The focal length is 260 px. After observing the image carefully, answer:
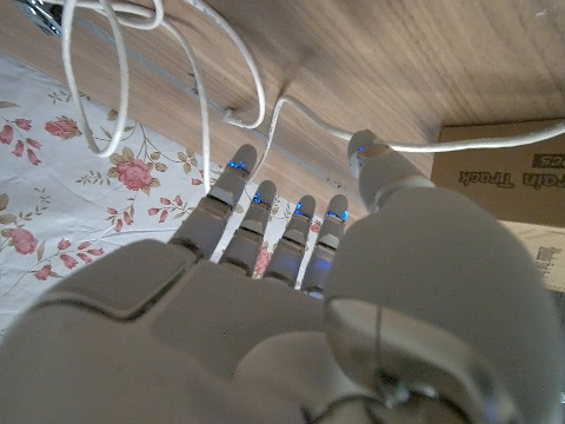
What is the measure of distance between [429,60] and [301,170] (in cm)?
27.7

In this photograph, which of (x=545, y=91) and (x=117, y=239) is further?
(x=117, y=239)

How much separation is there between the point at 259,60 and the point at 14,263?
51.8 cm

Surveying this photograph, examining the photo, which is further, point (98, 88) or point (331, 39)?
point (98, 88)

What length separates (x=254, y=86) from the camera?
0.825 ft

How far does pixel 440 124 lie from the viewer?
20.6 cm

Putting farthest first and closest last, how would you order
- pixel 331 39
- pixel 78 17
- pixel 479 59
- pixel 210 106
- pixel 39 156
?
1. pixel 39 156
2. pixel 210 106
3. pixel 78 17
4. pixel 331 39
5. pixel 479 59

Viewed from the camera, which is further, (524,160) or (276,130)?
(276,130)

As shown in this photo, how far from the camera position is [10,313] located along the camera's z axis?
439 millimetres

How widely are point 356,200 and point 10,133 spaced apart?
579 millimetres

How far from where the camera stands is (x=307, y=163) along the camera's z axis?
1.270 ft

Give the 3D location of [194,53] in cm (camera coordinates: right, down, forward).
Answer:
(-7.7, -12.8, 23.6)

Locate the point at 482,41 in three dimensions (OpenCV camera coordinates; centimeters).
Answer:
(10.4, -8.1, 13.7)

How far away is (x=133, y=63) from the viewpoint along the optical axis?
293 millimetres

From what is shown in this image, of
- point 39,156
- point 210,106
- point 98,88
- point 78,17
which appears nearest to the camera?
point 78,17

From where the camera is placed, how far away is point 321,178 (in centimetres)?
43.1

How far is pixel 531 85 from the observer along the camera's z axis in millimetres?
148

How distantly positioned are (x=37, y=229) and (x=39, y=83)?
0.223 meters

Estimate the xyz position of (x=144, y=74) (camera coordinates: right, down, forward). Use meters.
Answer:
(-0.159, -0.146, 0.311)

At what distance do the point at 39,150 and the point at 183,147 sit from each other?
22.9 cm

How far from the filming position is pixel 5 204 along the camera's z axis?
43.1 cm

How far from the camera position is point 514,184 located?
0.163m

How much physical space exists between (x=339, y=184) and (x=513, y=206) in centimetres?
27.5
